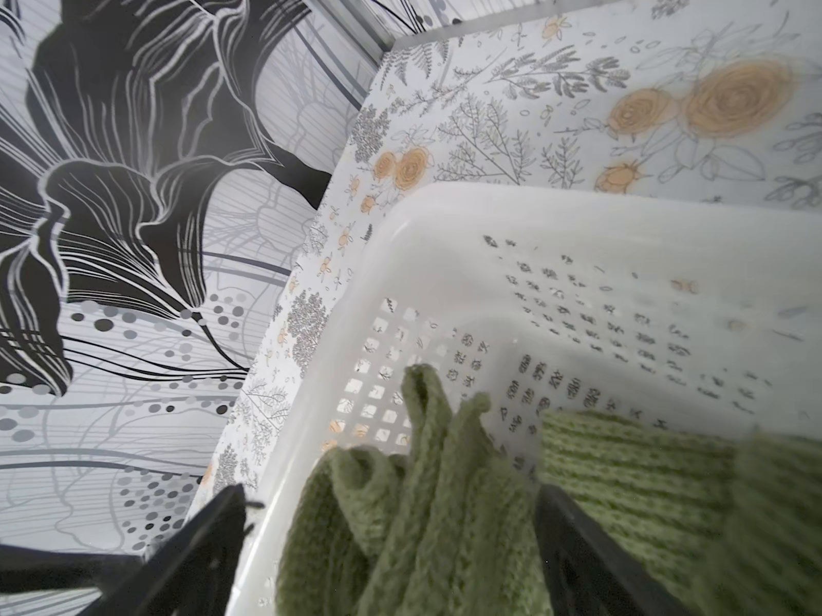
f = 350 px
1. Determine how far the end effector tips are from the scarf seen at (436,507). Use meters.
0.04 meters
